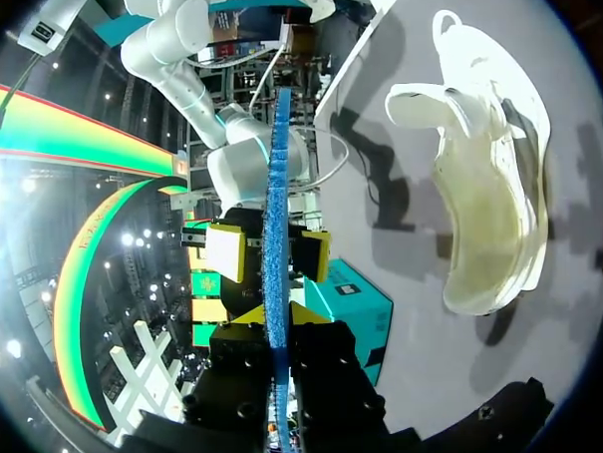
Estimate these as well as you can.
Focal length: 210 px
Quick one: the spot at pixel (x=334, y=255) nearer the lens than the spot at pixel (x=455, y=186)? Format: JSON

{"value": false}

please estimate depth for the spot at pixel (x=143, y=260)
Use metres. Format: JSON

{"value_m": 4.29}

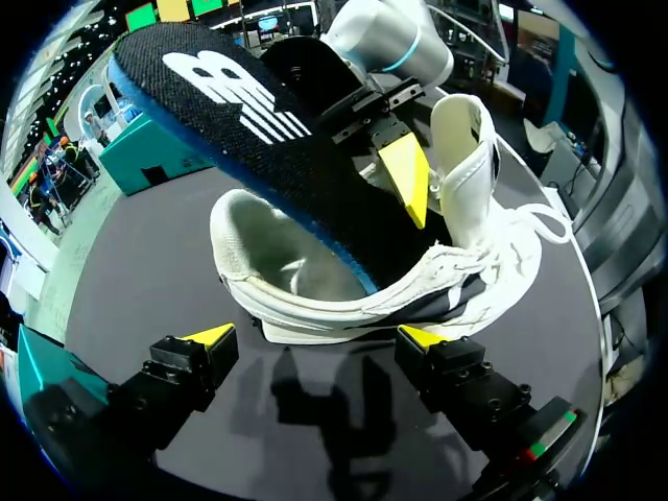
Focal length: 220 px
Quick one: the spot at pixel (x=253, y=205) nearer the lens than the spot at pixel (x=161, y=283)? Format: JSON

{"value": true}

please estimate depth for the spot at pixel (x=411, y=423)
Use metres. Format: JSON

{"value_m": 0.13}

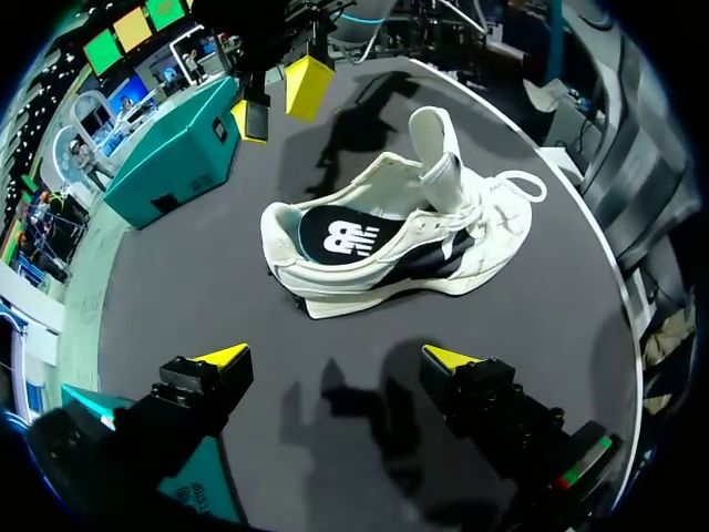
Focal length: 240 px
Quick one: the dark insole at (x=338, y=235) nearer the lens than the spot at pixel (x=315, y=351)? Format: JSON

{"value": true}

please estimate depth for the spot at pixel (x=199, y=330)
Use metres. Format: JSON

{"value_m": 0.26}

